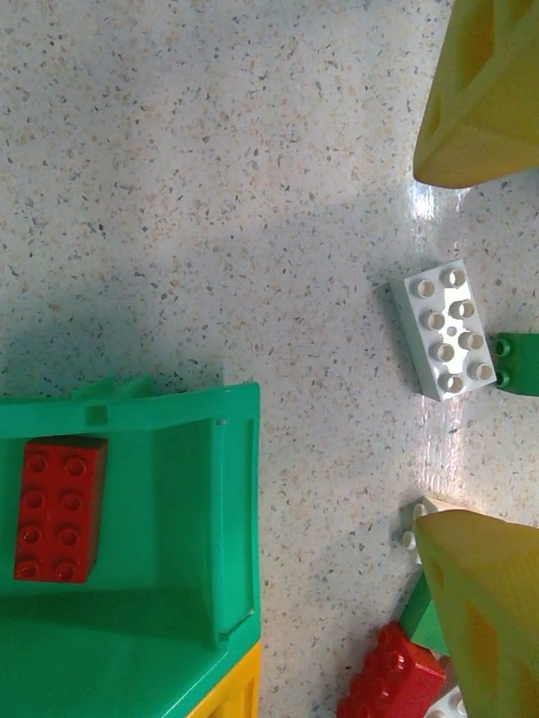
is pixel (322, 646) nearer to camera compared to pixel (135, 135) no
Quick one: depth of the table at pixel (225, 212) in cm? 21.4
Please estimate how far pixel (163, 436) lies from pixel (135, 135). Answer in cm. 14.5
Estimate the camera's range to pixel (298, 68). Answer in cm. 21.1
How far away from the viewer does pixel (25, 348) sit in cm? 21.0
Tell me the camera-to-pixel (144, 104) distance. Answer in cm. 20.5
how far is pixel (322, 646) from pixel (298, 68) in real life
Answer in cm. 30.3
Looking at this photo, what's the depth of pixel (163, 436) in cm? 21.8
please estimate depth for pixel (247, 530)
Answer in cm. 19.5
